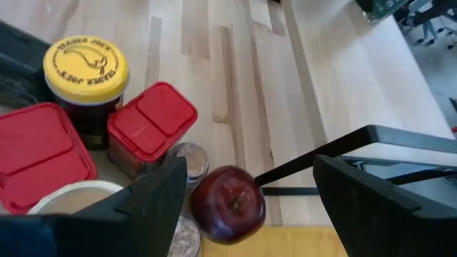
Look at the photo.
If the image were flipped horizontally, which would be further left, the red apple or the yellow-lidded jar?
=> the red apple
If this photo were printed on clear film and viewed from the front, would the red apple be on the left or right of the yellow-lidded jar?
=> right
